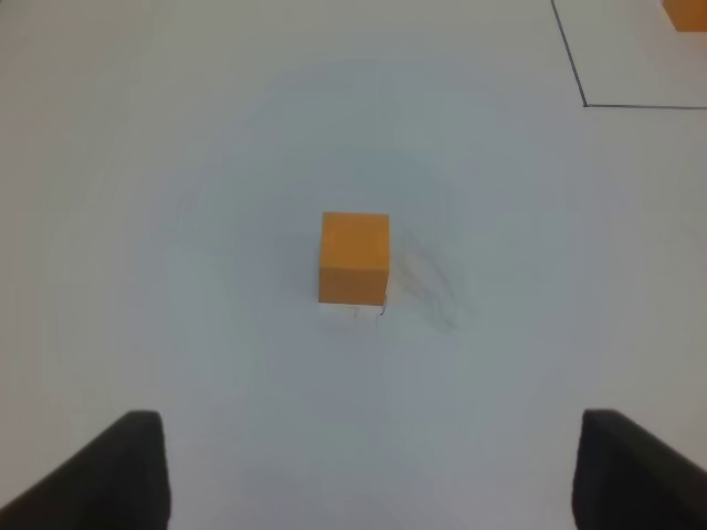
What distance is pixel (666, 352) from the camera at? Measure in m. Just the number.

0.400

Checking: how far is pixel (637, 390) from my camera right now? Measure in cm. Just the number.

38.5

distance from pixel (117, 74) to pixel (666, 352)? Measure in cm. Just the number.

43.1

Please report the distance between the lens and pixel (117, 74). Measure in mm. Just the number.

515

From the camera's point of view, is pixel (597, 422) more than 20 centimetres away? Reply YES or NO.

NO

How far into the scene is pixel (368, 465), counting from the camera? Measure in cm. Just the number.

35.3

